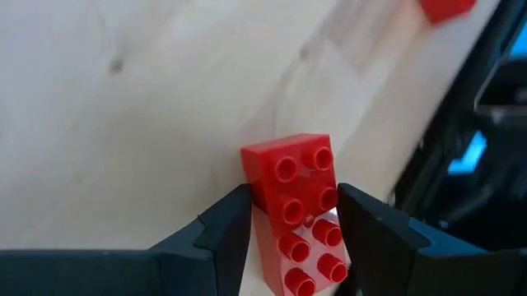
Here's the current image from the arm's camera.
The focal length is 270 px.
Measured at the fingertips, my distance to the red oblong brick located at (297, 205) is 12 millimeters.
